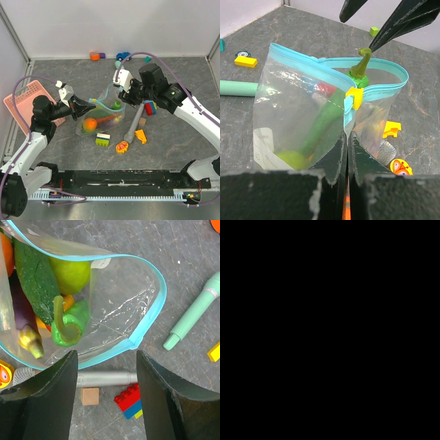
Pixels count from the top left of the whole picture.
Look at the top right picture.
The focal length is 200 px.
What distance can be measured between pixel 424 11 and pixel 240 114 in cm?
40.6

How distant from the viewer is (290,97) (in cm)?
19.8

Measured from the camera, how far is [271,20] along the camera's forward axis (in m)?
0.743

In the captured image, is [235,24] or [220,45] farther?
[235,24]

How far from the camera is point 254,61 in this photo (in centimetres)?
55.8

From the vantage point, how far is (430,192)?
0.097 ft

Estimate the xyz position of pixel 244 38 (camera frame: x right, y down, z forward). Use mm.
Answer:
(-266, -223, 647)

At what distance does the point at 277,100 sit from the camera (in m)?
0.208

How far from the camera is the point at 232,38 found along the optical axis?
64.3 cm

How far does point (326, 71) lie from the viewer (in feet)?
0.555

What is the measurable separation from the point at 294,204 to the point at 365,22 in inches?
33.11

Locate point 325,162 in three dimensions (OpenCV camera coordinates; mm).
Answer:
(-2, 23, 87)

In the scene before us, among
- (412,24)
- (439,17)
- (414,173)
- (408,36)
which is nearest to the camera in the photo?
(412,24)

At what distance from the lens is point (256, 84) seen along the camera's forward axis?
47.7 centimetres

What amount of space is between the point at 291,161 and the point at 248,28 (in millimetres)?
626

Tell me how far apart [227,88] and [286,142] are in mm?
326

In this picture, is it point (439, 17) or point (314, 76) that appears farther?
point (439, 17)
